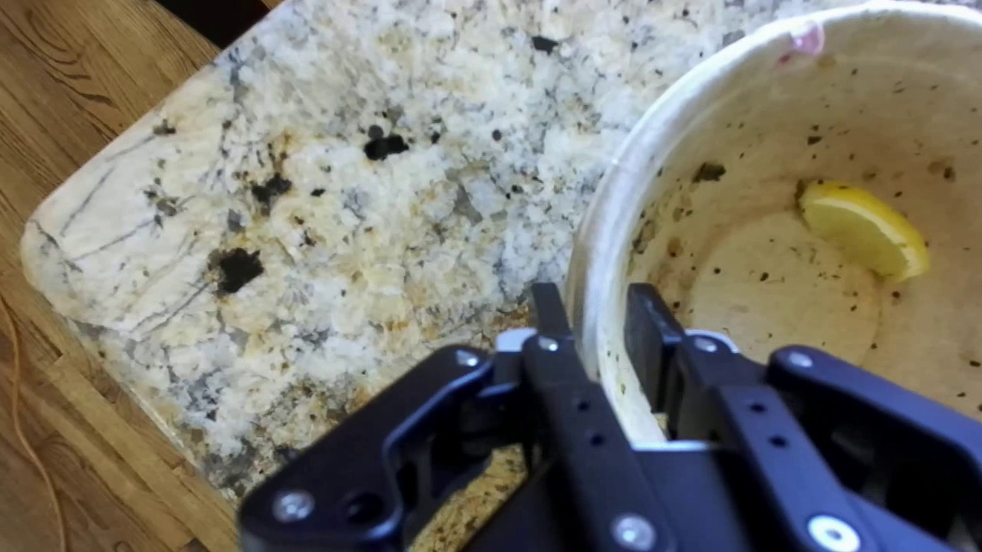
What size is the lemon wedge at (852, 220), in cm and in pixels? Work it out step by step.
Real span ~ 5.5 cm
Endpoints: (803, 188), (926, 270)
Apparent span = sqrt((926 - 803)**2 + (270 - 188)**2) = 148 px
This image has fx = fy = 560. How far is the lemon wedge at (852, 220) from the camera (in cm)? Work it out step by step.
Distance from the camera = focal length * real span / apparent span = 560 * 5.5 / 148 = 20.8 cm
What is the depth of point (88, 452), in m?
1.156
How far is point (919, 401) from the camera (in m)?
0.107
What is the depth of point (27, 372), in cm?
113.6
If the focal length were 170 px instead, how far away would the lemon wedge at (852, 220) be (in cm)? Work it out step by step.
Distance from the camera = focal length * real span / apparent span = 170 * 5.5 / 148 = 6.3 cm
